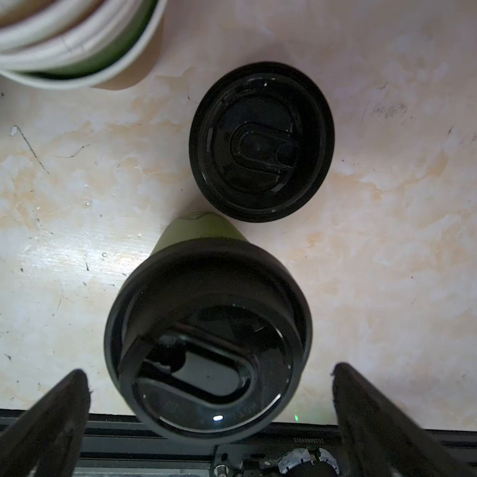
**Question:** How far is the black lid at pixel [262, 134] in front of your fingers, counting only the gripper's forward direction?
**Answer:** 12.6 centimetres in the pointing direction.

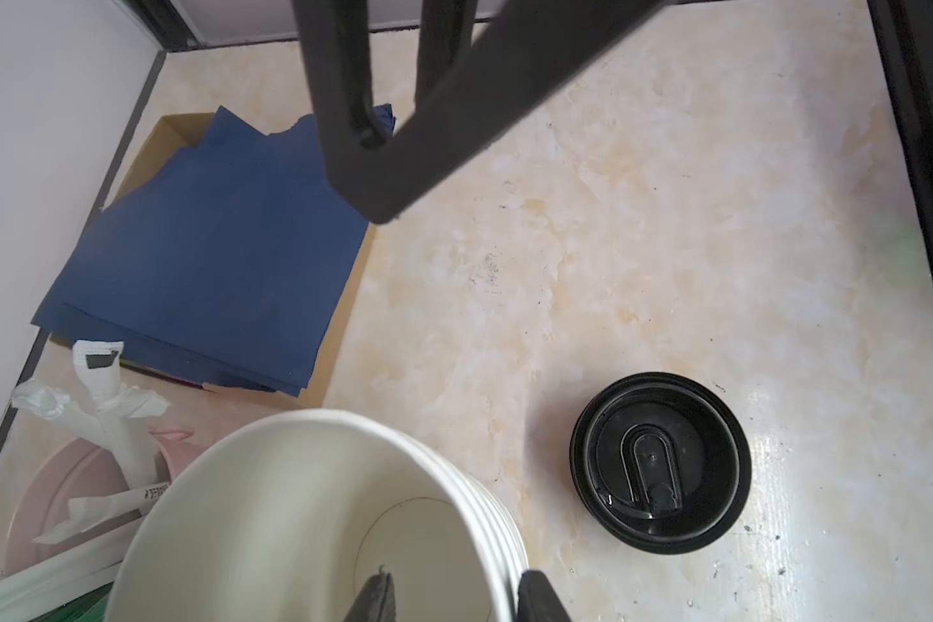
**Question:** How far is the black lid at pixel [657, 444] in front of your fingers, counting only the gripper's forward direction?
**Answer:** 14.3 centimetres in the pointing direction.

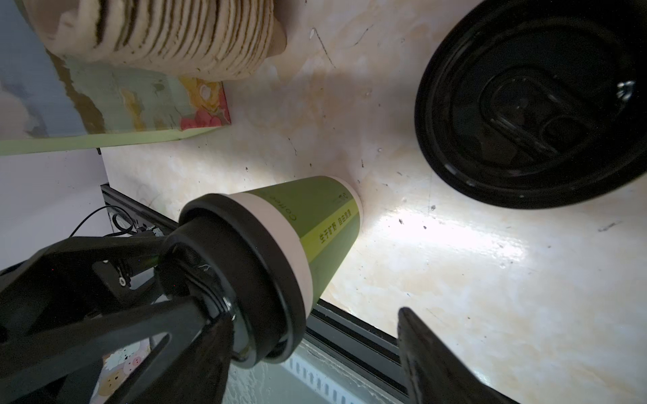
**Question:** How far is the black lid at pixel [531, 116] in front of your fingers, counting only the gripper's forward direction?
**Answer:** 5.3 centimetres in the pointing direction.

